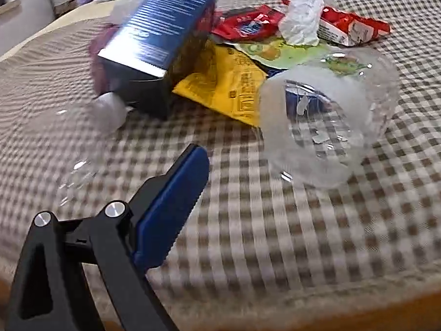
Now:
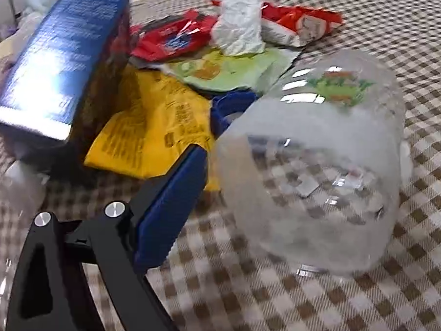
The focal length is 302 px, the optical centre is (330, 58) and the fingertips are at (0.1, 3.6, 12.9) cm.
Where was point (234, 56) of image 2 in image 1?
[293, 45]
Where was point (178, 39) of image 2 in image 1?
[251, 26]
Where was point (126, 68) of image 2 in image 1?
[207, 42]
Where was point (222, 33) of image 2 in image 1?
[287, 27]
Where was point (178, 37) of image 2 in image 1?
[250, 25]
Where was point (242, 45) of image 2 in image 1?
[301, 38]
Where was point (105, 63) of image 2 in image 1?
[193, 35]
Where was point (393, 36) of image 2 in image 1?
[427, 48]
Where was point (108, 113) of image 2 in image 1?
[189, 71]
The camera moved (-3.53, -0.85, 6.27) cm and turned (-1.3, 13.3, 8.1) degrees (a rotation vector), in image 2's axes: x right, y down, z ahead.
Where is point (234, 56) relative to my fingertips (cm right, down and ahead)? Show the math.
Same point in image 1: (293, 45)
Lens distortion: too large to triangulate
Depth by eye ≈ 26.3 cm
Right of the camera ≈ -8.7 cm
Down from the camera ≈ -0.2 cm
Offset = (right, down, depth) − fingertips = (-8.7, -0.2, 26.3) − (0.1, 3.6, 12.9) = (-8.8, -3.8, 13.4) cm
Is that point where the fingertips would close? no
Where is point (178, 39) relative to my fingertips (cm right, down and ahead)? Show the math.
Same point in image 1: (251, 26)
Lens distortion: too large to triangulate
Depth by eye ≈ 25.2 cm
Right of the camera ≈ -13.9 cm
Down from the camera ≈ -1.8 cm
Offset = (right, down, depth) − fingertips = (-13.9, -1.8, 25.2) − (0.1, 3.6, 12.9) = (-14.0, -5.4, 12.3) cm
Is that point where the fingertips would close? no
